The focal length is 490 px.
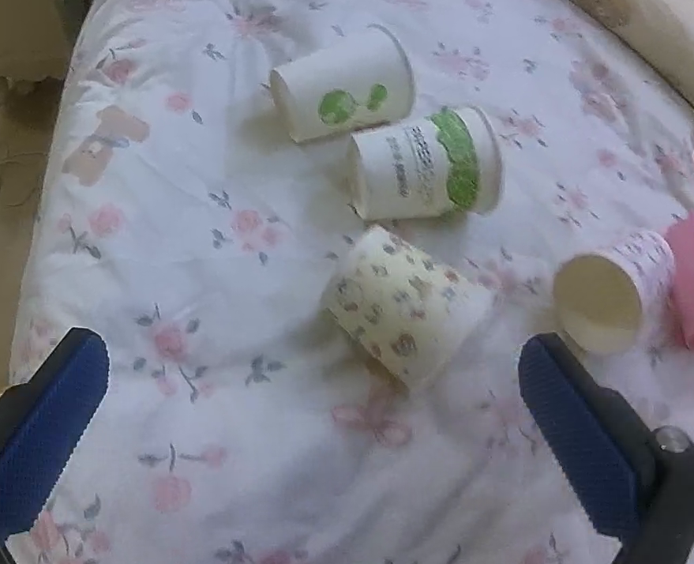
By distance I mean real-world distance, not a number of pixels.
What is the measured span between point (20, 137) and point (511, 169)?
914 mm

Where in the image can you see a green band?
(459, 160)

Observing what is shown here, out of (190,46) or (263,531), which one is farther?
(190,46)

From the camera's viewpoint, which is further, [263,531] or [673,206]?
[673,206]

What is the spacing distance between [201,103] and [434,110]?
0.180 m

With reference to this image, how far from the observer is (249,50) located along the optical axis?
34.9cm

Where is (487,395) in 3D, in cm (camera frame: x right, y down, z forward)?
(8.4, 7.0, 27.8)

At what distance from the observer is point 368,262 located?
23.4cm

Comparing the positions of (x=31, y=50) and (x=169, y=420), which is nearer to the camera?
(x=169, y=420)

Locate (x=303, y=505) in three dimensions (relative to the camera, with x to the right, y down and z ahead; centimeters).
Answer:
(-2.0, 11.4, 22.8)

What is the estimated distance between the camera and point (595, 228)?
1.134 ft

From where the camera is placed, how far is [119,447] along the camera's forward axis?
213mm

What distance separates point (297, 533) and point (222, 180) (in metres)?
0.214

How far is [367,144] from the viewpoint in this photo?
0.268m

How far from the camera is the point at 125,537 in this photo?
18.8 centimetres

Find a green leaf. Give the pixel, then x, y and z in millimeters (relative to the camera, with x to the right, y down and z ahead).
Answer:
[345,95], at (0, -115, 288)

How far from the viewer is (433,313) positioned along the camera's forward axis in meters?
0.224

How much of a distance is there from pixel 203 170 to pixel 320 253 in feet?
0.300

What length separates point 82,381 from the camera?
9.6 centimetres
